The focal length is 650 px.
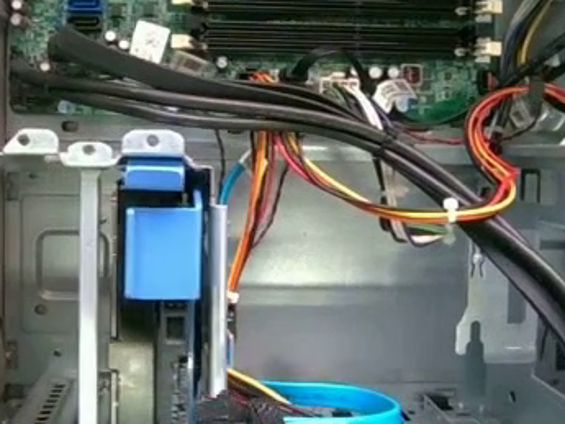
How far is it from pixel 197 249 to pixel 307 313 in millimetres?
178

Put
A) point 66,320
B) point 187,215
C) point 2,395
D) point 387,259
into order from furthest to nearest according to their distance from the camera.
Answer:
point 387,259 > point 66,320 > point 2,395 > point 187,215

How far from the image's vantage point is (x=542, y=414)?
0.31 m

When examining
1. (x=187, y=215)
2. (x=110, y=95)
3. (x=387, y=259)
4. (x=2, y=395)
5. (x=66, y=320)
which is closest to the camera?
(x=187, y=215)

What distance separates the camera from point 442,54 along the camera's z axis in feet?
1.08

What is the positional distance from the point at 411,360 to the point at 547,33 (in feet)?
0.61

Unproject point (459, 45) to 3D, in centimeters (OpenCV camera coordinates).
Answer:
(8.7, -8.3, 32.8)

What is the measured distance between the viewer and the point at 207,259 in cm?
19.5

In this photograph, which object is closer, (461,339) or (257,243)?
(461,339)

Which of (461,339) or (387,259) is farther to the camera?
(387,259)

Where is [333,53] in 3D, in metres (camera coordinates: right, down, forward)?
(0.022, -0.071, 0.289)

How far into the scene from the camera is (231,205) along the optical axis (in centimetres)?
33.8

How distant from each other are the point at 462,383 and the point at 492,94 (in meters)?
0.16

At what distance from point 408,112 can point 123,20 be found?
0.15 meters

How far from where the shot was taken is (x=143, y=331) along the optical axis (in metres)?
0.19

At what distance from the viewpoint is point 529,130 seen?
31.9 centimetres

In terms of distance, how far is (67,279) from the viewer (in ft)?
1.08

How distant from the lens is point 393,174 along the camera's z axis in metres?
0.28

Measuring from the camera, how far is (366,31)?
0.32 meters

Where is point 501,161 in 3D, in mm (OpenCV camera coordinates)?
(95, -23, 296)

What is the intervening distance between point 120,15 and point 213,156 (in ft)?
0.30

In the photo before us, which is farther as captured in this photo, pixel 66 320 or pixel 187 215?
pixel 66 320

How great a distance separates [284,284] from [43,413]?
13.6 centimetres
